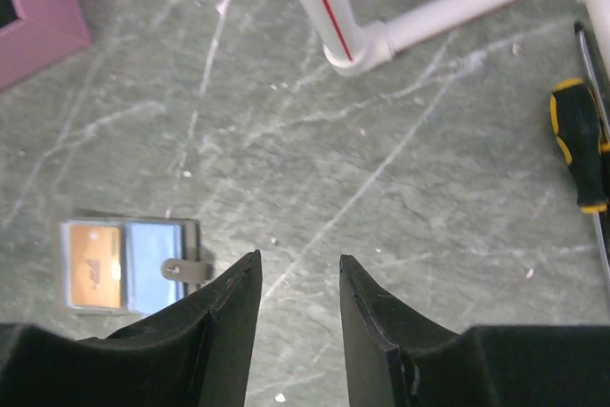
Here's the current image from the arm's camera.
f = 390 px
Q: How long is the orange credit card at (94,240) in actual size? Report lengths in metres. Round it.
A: 0.09 metres.
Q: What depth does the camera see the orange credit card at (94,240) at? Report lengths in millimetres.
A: 398 millimetres.
